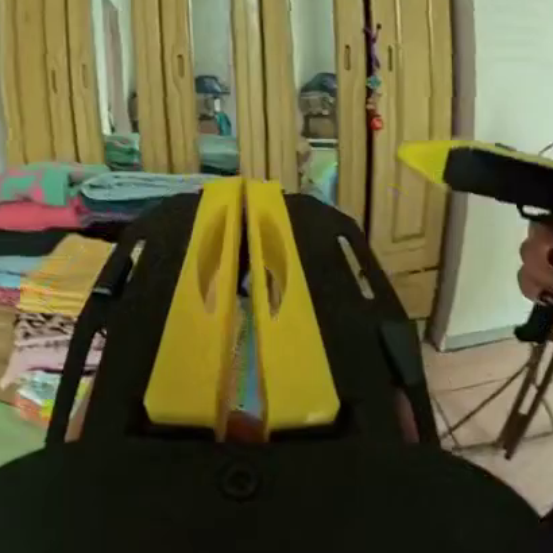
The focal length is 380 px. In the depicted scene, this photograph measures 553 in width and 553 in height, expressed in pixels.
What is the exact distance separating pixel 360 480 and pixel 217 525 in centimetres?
2.2

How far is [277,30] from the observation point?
1513mm

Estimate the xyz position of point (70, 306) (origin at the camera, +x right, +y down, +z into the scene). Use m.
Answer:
(-0.480, 0.088, 0.819)

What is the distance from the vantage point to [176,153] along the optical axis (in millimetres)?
1687

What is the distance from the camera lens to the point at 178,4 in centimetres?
137.2

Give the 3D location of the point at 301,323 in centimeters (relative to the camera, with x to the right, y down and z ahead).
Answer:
(0.5, 1.0, 8.3)

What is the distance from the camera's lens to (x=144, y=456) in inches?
2.18

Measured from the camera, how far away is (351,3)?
1441 millimetres

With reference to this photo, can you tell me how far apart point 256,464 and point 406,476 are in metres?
0.02

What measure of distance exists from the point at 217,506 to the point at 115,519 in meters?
0.01

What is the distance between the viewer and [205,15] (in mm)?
1448

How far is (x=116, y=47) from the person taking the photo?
4.786ft

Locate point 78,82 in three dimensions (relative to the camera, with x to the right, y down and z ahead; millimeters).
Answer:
(-919, -869, 1439)

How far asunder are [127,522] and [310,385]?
0.04m

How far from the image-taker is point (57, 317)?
826 millimetres

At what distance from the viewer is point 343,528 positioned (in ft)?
0.17
